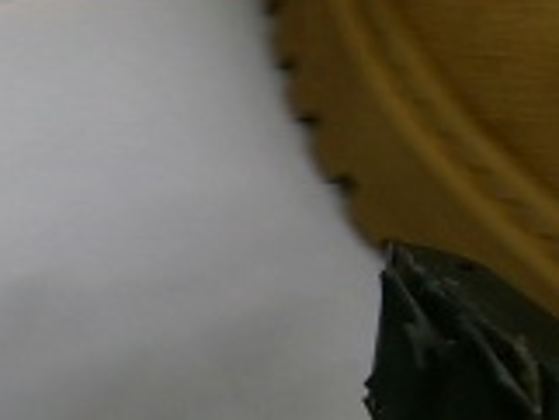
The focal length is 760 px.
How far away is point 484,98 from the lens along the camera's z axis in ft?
0.487

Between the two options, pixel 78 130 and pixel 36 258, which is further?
pixel 78 130

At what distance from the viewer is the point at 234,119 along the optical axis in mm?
185

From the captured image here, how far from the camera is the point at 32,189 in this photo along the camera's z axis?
15.5 centimetres

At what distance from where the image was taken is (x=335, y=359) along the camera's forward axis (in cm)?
15.6

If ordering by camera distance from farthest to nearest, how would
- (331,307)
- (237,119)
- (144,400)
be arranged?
(237,119)
(331,307)
(144,400)

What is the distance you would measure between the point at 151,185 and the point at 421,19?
0.209 ft

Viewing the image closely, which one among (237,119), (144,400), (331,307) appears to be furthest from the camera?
(237,119)

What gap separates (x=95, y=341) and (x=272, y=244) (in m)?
0.046

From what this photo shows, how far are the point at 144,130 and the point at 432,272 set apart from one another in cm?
9.5

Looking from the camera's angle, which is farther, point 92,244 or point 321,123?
point 321,123

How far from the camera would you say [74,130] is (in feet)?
0.551

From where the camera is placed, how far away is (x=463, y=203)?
0.149m

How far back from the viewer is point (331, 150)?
0.579 ft

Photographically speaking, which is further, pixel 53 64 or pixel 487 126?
pixel 53 64

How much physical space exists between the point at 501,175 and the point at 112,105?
0.085 meters

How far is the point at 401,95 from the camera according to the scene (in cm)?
15.9

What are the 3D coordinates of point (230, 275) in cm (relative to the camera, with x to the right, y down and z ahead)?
(-1.1, 1.4, 15.9)

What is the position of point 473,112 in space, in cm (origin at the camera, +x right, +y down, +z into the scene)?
(3.4, -1.8, 15.0)

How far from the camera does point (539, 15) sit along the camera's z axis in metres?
0.142

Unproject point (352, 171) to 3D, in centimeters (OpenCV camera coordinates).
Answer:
(1.5, -0.8, 17.1)
